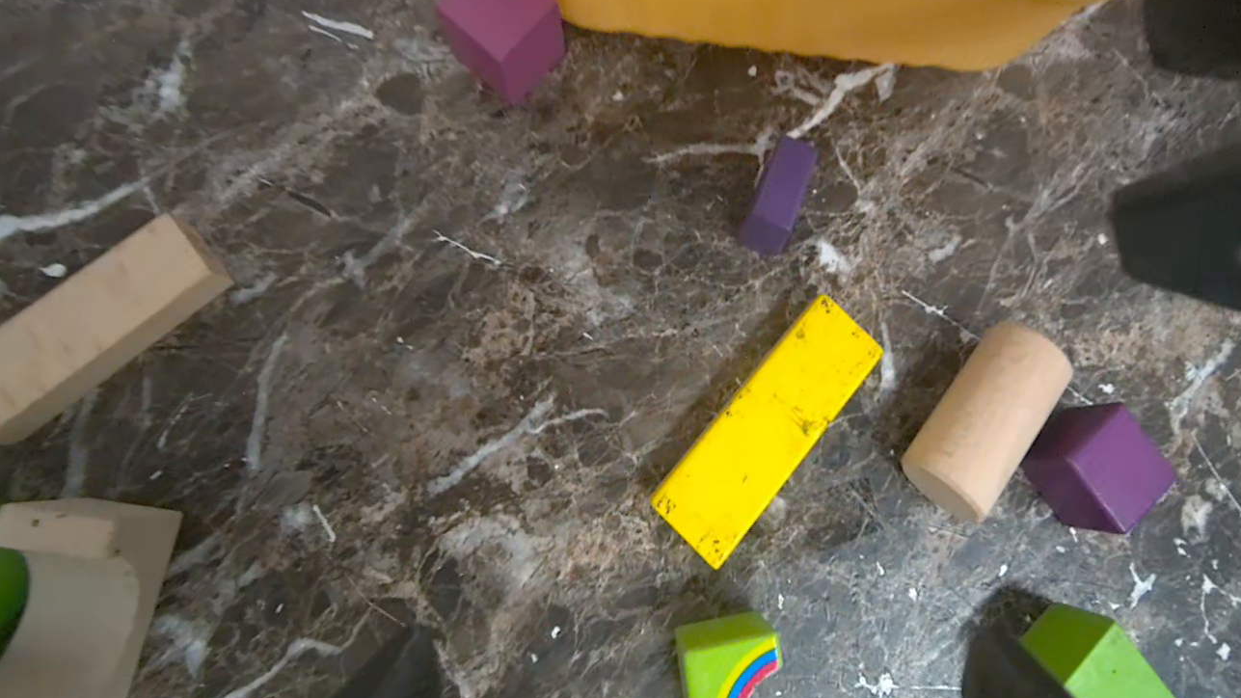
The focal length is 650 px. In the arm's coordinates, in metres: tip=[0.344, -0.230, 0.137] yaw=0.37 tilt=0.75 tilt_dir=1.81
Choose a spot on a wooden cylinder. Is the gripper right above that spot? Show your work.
Wooden cylinder: pixel (975, 437)
Going straight down, the gripper lands at: (656, 562)
Offset right in the image ≈ 0.100 m
Offset up in the image ≈ 0.037 m
Image right, in the arm's axes = (cos(yaw), sin(yaw)) = (cos(0.37), sin(0.37)) = (0.932, 0.362)
Image up, in the arm's axes = (-sin(yaw), cos(yaw)) = (-0.362, 0.932)
Move = offset right · image right + offset up · image up = 0.100 · (0.932, 0.362) + 0.037 · (-0.362, 0.932) = (0.080, 0.071) m
New position = tip + move = (0.344, -0.230) + (0.080, 0.071) = (0.424, -0.159) m
Length of the move = √(0.080² + 0.071²) = 0.107 m
Lined up (within 0.02 m)? 0.107 ≥ 0.02, so no
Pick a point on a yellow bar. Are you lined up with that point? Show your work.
Yellow bar: pixel (731, 473)
Going straight down, the gripper lands at: (656, 562)
Offset right in the image ≈ 0.023 m
Offset up in the image ≈ 0.026 m
Image right, in the arm's axes = (cos(yaw), sin(yaw)) = (cos(0.37), sin(0.37)) = (0.932, 0.362)
Image up, in the arm's axes = (-sin(yaw), cos(yaw)) = (-0.362, 0.932)
Move = offset right · image right + offset up · image up = 0.023 · (0.932, 0.362) + 0.026 · (-0.362, 0.932) = (0.012, 0.033) m
New position = tip + move = (0.344, -0.230) + (0.012, 0.033) = (0.356, -0.197) m
Length of the move = √(0.012² + 0.033²) = 0.035 m
Lined up (within 0.02 m)? 0.035 ≥ 0.02, so no
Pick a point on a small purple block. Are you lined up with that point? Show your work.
Small purple block: pixel (499, 15)
Going straight down, the gripper lands at: (656, 562)
Offset right in the image ≈ -0.058 m
Offset up in the image ≈ 0.166 m
Image right, in the arm's axes = (cos(yaw), sin(yaw)) = (cos(0.37), sin(0.37)) = (0.932, 0.362)
Image up, in the arm's axes = (-sin(yaw), cos(yaw)) = (-0.362, 0.932)
Move = offset right · image right + offset up · image up = -0.058 · (0.932, 0.362) + 0.166 · (-0.362, 0.932) = (-0.114, 0.134) m
New position = tip + move = (0.344, -0.230) + (-0.114, 0.134) = (0.230, -0.096) m
Length of the move = √((-0.114)² + 0.134²) = 0.176 m
Lined up (within 0.02 m)? 0.176 ≥ 0.02, so no
